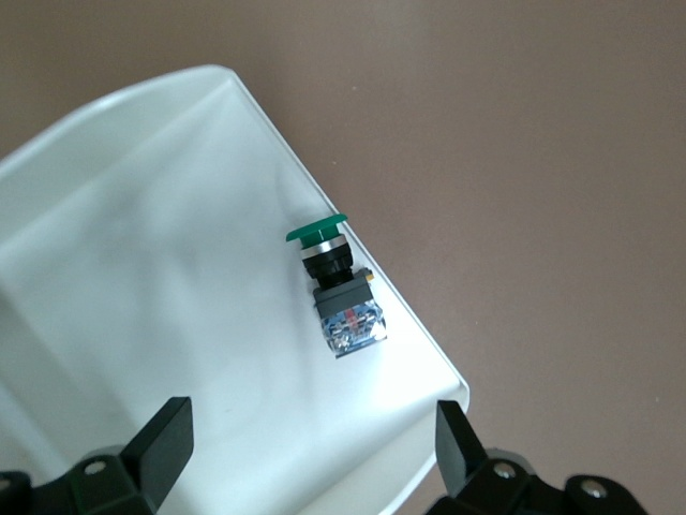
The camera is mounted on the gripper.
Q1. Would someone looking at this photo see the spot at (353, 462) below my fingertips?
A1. yes

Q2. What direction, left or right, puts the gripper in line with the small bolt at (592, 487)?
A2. right

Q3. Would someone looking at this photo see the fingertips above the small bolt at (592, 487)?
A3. yes

